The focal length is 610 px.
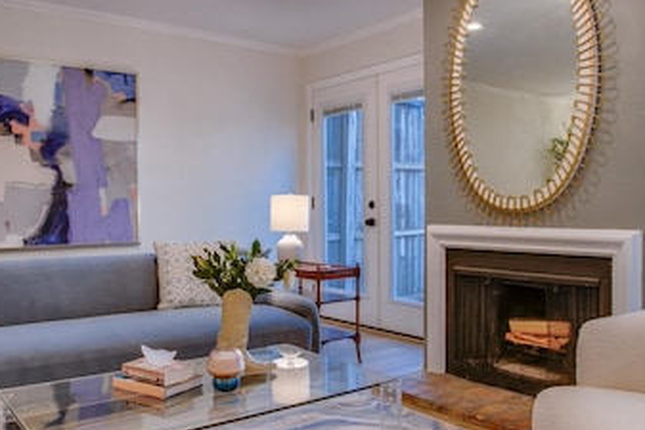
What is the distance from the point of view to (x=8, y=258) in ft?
12.6

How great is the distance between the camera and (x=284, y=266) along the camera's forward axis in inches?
94.1

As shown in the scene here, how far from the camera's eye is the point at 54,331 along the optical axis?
291 centimetres

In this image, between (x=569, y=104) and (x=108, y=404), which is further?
(x=569, y=104)

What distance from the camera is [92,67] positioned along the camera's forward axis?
4194 mm

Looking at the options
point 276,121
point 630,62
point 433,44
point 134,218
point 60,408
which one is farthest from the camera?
point 276,121

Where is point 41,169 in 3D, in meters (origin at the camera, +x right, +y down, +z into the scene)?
(-1.86, -0.30, 3.95)

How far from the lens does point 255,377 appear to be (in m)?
2.25

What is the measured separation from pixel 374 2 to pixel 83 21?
2025 mm

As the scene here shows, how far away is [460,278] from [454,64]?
1136mm

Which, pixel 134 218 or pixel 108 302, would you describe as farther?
pixel 134 218

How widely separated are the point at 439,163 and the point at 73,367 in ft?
6.92

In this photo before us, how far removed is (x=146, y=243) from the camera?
14.7 ft

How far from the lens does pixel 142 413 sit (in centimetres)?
189

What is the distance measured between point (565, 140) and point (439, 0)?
3.55 feet

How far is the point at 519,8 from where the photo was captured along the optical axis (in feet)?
9.83

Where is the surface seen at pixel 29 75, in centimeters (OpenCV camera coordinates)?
(-193, -92, 392)

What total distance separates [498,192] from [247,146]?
2.55m

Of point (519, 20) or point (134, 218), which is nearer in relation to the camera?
point (519, 20)

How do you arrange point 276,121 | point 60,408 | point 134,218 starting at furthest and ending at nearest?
point 276,121 > point 134,218 > point 60,408

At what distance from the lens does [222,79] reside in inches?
195

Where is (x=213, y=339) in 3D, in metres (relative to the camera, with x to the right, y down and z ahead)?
(-0.56, 0.63, 3.08)

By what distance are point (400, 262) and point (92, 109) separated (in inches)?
100
